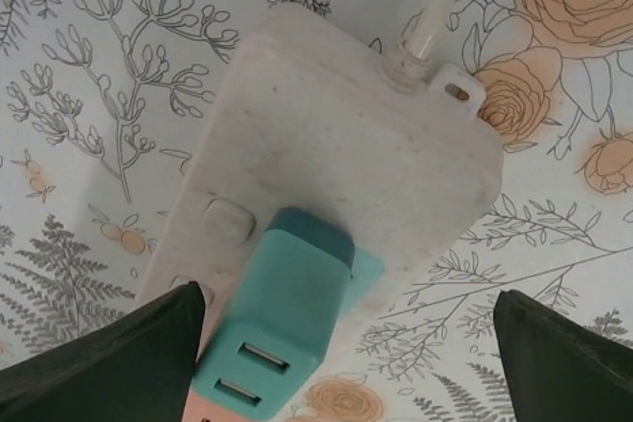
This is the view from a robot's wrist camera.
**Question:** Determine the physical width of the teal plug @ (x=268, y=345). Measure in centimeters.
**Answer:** 2.6 cm

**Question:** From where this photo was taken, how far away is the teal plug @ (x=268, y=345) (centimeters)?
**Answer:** 12.7 cm

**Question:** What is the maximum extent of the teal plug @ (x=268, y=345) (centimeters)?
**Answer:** 5.7 cm

